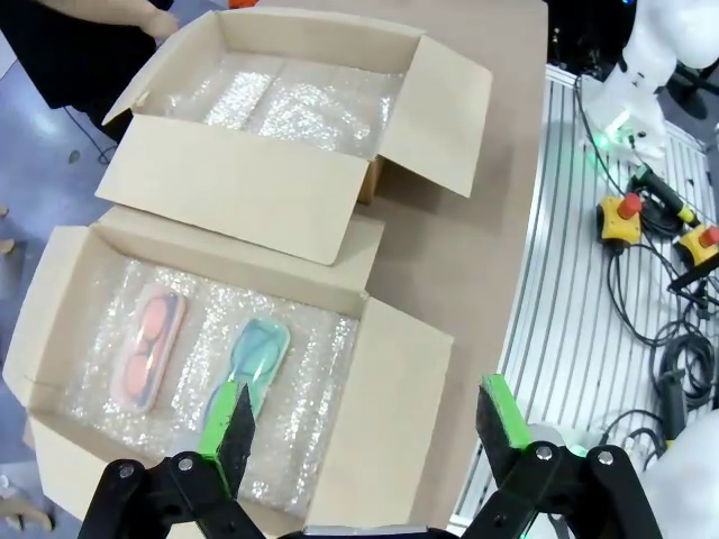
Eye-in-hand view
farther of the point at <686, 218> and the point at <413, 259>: point at <686, 218>
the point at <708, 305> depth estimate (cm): 61.0
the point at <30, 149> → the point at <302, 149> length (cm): 208.3
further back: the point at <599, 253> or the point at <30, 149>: point at <30, 149>
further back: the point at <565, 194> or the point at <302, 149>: point at <565, 194>
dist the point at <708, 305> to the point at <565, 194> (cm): 39.3
